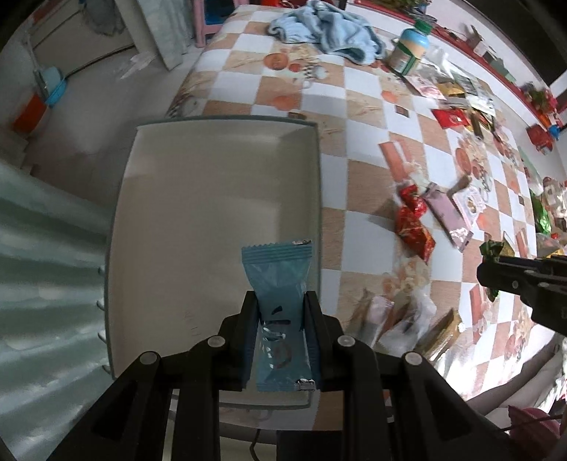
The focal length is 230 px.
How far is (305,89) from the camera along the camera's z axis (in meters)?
0.288

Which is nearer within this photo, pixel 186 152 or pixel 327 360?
pixel 327 360

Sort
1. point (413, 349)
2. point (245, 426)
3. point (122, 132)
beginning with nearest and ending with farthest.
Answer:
point (245, 426), point (413, 349), point (122, 132)

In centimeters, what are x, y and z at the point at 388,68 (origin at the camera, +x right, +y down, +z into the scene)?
(20.5, -31.7, 32.2)

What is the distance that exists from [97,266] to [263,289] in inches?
36.17

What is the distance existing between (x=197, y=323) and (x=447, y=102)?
1.816ft

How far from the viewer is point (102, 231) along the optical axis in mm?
679

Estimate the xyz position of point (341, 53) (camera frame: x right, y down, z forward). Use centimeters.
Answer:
(10.6, -32.3, 31.0)

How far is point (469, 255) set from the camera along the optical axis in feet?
0.834

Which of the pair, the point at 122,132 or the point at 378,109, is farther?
the point at 122,132

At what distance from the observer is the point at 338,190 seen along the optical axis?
25.6 cm

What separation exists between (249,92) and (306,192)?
176 millimetres

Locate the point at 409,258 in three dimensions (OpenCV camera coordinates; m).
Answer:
(0.155, 0.033, 0.246)

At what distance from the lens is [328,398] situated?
20.4cm

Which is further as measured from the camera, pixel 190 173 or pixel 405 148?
pixel 405 148

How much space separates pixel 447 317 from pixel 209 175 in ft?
1.168

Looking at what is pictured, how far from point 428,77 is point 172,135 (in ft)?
1.587

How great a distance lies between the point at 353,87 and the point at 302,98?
0.094 meters

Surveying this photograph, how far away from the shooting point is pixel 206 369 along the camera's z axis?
60mm

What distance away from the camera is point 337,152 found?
0.267 m

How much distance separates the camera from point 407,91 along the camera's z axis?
31.1 centimetres

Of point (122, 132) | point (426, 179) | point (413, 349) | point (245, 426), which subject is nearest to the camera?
point (245, 426)

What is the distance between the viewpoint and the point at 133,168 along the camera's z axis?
21.7cm
